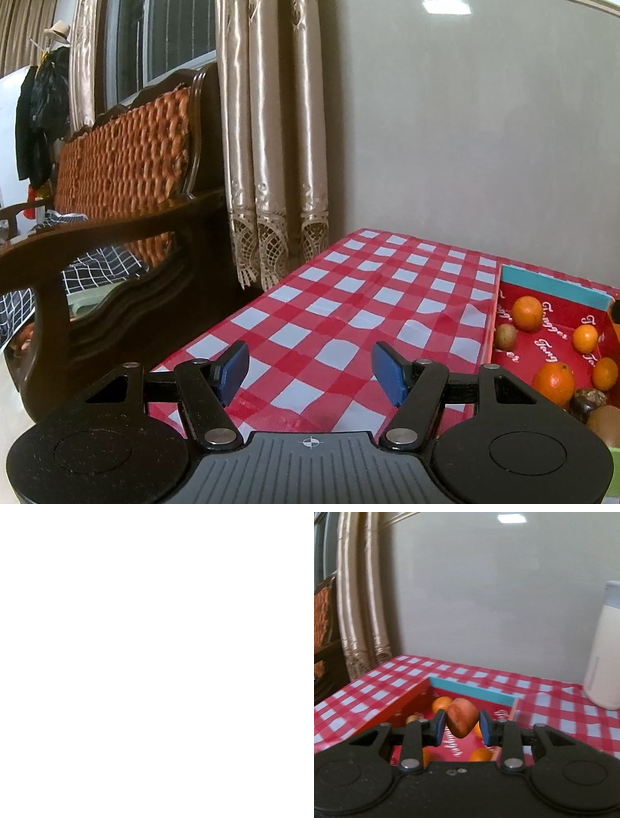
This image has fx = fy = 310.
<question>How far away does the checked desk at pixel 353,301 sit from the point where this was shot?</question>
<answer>35.5 cm</answer>
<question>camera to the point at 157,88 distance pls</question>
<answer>76.7 cm</answer>
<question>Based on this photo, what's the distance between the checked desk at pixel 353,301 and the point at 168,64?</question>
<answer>145.5 cm</answer>
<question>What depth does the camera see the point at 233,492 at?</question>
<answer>4.1 cm</answer>
